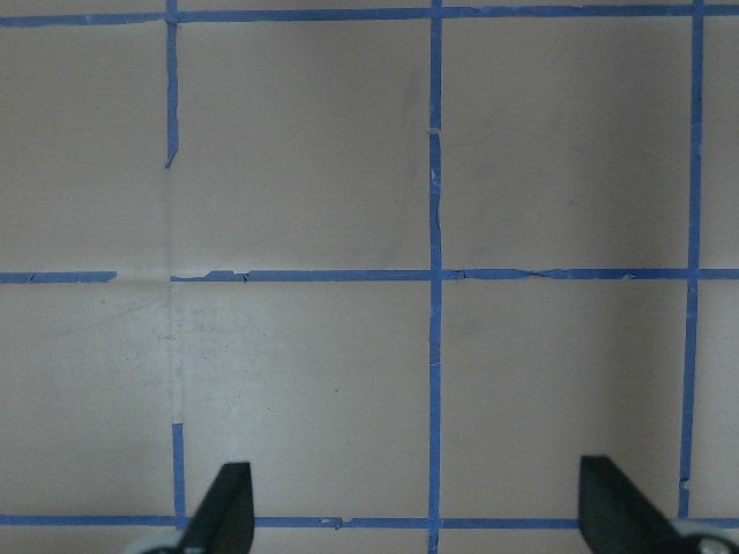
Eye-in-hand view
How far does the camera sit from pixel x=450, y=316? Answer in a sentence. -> The z-distance from the camera to pixel x=450, y=316 is 50.8 cm.
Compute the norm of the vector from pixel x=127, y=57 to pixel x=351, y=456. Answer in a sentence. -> In the real scene, pixel x=127, y=57 and pixel x=351, y=456 are separated by 43.1 cm, point to point.
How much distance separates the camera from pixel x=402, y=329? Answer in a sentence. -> From the viewpoint of this photo, pixel x=402, y=329 is 51.0 cm away.
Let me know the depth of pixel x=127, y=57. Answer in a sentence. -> Pixel x=127, y=57 sits 49.7 cm from the camera.
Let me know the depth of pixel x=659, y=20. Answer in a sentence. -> Pixel x=659, y=20 is at a depth of 48.5 cm.
